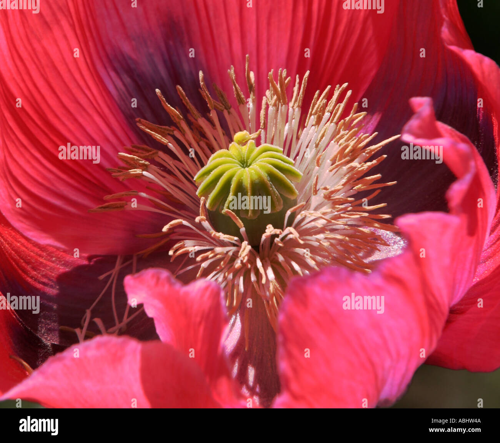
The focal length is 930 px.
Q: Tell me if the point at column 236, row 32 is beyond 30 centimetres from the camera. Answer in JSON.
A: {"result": false}
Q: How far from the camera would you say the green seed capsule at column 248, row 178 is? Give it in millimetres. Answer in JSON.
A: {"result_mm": 135}
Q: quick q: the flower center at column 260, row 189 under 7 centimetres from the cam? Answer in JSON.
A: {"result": false}
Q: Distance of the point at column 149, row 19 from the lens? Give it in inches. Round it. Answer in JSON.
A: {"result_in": 6}
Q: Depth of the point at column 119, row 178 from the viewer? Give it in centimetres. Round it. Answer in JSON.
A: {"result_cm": 14}
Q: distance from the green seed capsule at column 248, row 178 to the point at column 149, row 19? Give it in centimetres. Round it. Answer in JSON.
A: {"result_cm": 3}
